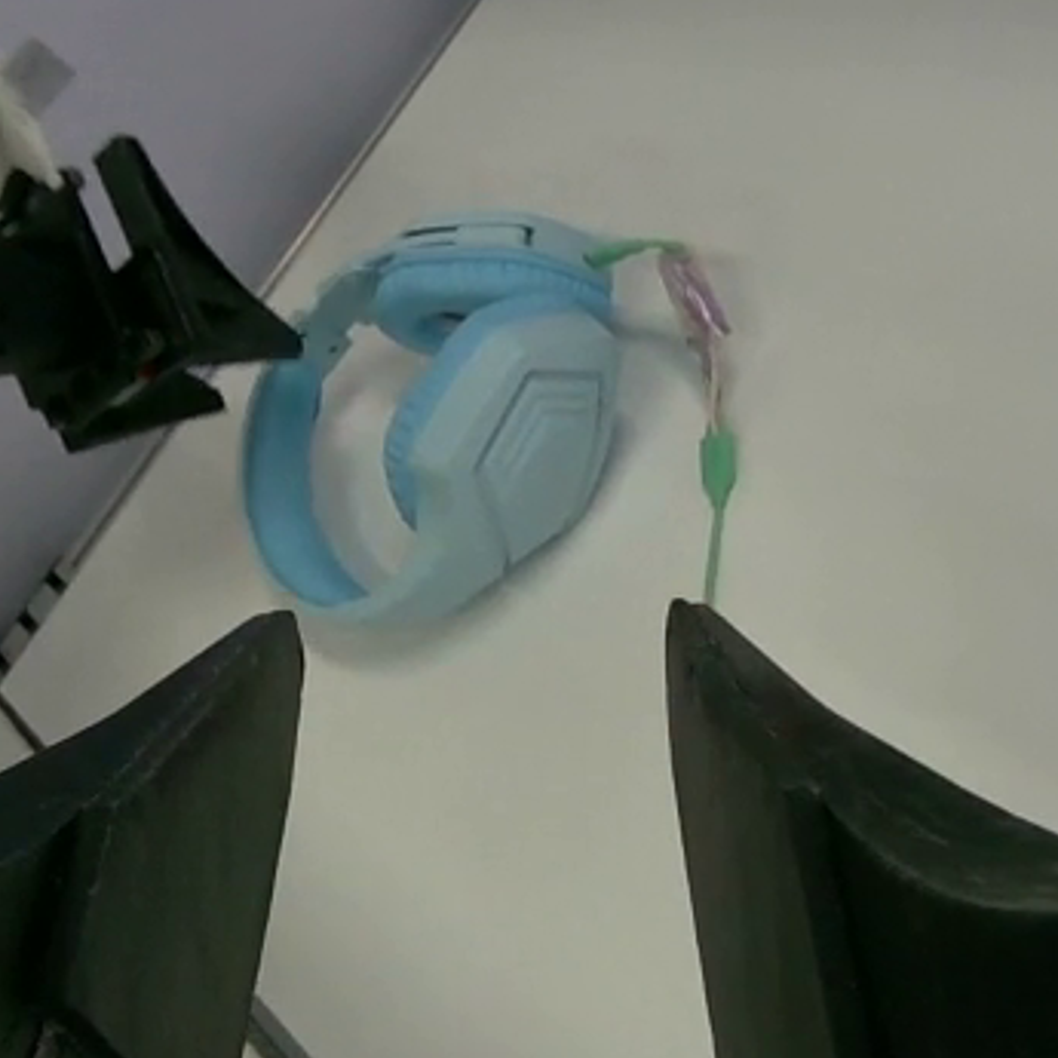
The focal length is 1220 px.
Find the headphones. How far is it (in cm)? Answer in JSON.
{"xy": [501, 437], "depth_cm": 47.1}
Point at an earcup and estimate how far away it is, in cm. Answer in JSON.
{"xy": [427, 299], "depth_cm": 54.6}
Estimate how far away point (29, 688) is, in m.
0.689
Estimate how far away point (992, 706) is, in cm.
39.5
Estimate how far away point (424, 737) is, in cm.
51.6
